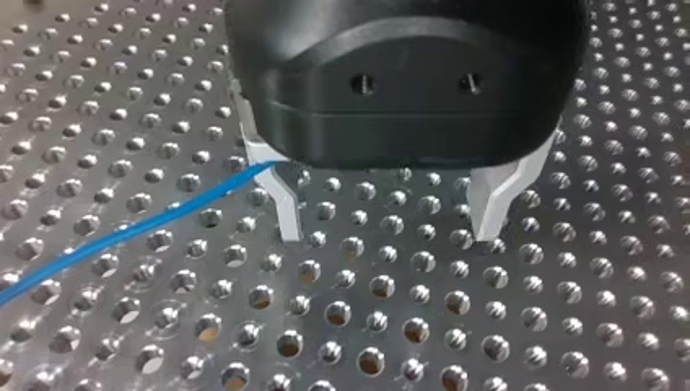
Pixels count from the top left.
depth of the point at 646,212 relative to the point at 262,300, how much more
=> 3.8 cm
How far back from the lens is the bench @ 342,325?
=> 17.5 cm
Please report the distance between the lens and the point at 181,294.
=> 17.5 cm
